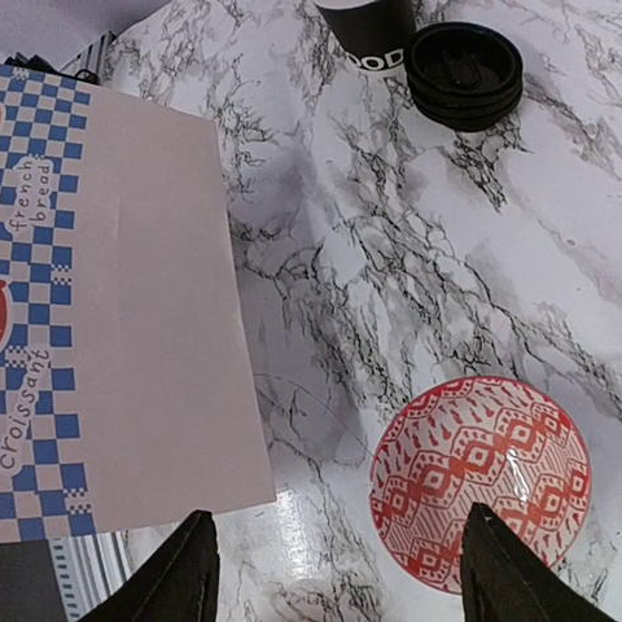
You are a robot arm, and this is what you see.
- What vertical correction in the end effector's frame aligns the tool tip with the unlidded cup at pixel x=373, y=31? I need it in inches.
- Move the gripper 5.9 in up.
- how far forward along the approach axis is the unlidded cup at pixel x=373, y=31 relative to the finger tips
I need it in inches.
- Roughly 12.0 in ahead of the tips.
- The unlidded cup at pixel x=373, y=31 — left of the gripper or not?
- no
